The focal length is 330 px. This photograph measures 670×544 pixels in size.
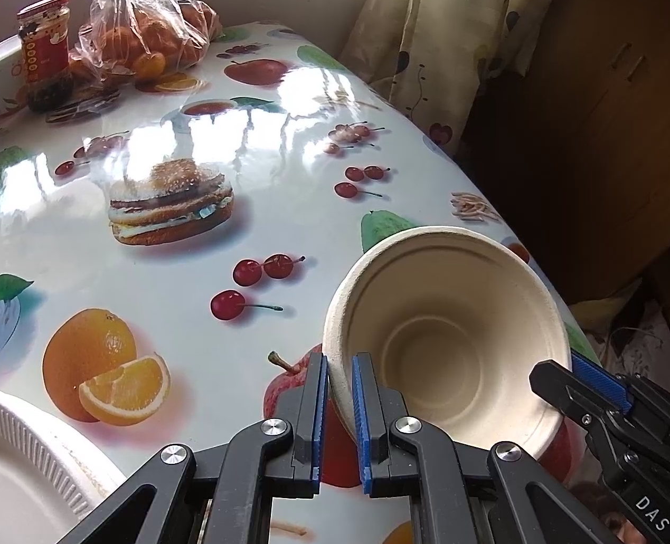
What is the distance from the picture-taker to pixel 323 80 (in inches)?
14.35

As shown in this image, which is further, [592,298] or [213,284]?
[592,298]

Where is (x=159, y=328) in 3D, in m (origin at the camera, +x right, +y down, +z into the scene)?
(-0.098, 0.031, 0.162)

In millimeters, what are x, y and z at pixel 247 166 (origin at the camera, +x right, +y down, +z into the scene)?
(-71, -86, 250)

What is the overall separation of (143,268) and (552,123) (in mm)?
971

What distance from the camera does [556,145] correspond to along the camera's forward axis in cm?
69.8

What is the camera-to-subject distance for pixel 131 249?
0.18 meters

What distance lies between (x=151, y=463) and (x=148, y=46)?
402 mm

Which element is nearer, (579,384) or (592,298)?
(579,384)

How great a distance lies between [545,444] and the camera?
11.7cm

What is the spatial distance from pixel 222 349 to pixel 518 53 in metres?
1.01

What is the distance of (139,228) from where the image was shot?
0.19 meters

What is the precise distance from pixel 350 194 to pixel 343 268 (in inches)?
2.97

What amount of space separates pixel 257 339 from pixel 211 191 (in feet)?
0.39

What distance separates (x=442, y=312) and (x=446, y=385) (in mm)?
43

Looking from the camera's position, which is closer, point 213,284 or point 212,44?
point 213,284

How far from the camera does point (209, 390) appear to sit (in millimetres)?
153

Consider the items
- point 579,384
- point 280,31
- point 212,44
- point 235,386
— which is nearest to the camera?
point 579,384

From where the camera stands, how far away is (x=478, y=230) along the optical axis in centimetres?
28.4

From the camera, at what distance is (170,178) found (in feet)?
0.72

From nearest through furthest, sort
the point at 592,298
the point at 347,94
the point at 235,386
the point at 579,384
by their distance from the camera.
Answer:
the point at 579,384 → the point at 235,386 → the point at 347,94 → the point at 592,298

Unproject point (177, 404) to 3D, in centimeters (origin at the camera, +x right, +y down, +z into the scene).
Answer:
(-8.1, 6.7, 14.4)

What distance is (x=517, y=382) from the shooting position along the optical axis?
156 mm
